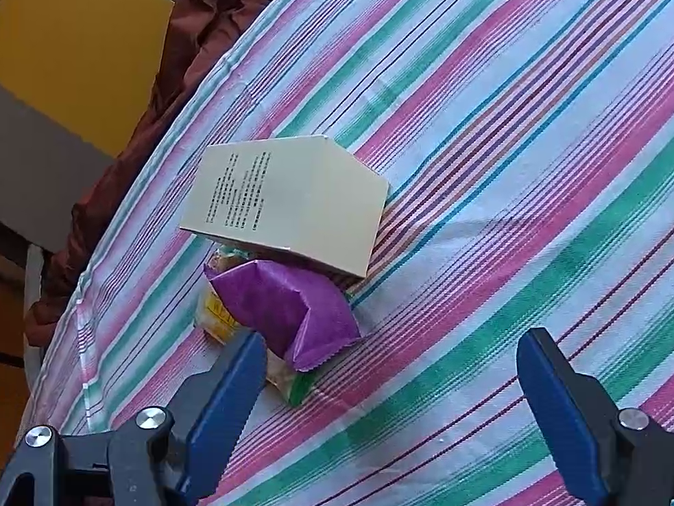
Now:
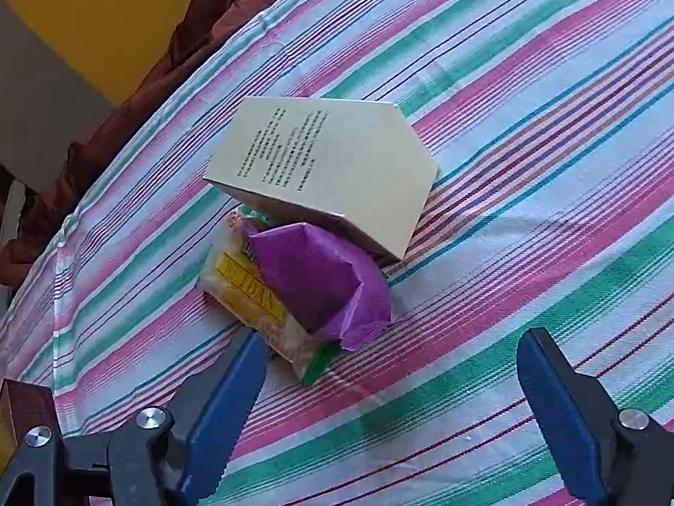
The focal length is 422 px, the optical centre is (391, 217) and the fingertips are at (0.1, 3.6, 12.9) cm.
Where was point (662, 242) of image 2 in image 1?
[610, 225]
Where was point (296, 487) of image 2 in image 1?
[301, 499]
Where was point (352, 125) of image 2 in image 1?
[295, 162]
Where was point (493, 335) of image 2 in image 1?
[452, 340]
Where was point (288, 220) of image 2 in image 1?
[257, 255]
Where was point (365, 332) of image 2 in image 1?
[324, 352]
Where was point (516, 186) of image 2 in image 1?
[461, 190]
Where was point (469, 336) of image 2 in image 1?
[431, 342]
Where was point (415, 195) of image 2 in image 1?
[362, 217]
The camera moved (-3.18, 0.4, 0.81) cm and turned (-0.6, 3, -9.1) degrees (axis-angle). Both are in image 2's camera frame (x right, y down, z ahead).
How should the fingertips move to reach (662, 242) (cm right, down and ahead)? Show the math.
Match in image 1: (610, 225)
Lens distortion: too large to triangulate
Estimated depth ≈ 14.0 cm
Right of the camera ≈ 10.6 cm
Down from the camera ≈ 1.0 cm
Offset = (right, down, depth) - fingertips = (10.6, 1.0, 14.0) - (0.1, 3.6, 12.9) = (10.5, -2.6, 1.1) cm
If I closed now, would that point be between the fingertips? no
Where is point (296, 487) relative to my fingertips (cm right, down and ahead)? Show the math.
Match in image 1: (301, 499)
Lens distortion: too large to triangulate
Estimated depth ≈ 16.5 cm
Right of the camera ≈ -4.4 cm
Down from the camera ≈ 12.6 cm
Offset = (right, down, depth) - fingertips = (-4.4, 12.6, 16.5) - (0.1, 3.6, 12.9) = (-4.5, 9.0, 3.6) cm
If I closed now, would that point be between the fingertips? no
